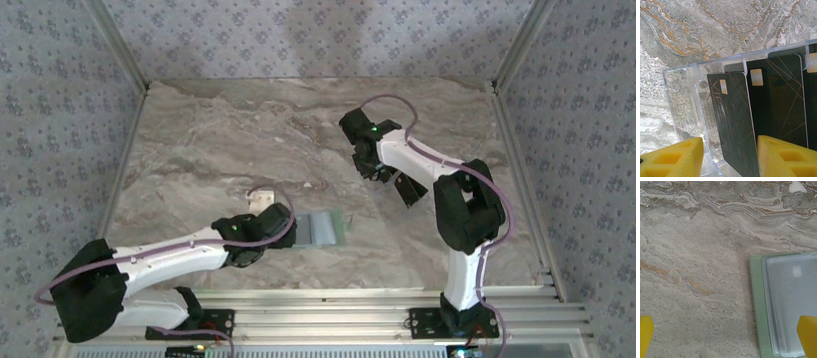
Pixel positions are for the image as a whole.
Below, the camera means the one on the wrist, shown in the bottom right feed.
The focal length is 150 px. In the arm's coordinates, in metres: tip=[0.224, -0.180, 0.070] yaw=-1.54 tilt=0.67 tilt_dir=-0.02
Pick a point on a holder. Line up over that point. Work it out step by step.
Holder: pixel (799, 299)
Where the gripper would land: (722, 316)
Gap right in the picture ≈ 0.075 m
Gap up in the picture ≈ 0.017 m
Picture right, in the arm's axes = (cos(yaw), sin(yaw)) = (cos(-1.54), sin(-1.54)) = (0.031, -1.000)
Picture up, in the arm's axes = (-sin(yaw), cos(yaw)) = (1.000, 0.031)
Move = gap right × picture right + gap up × picture up = 0.075 × (0.031, -1.000) + 0.017 × (1.000, 0.031) = (0.019, -0.074) m
Target = tip + move = (0.224, -0.180) + (0.019, -0.074) = (0.243, -0.254) m
Distance to move = √(0.019² + (-0.074)²) = 0.076 m
Lined up to begin with (within 0.02 m)? 0.076 ≥ 0.02, so no
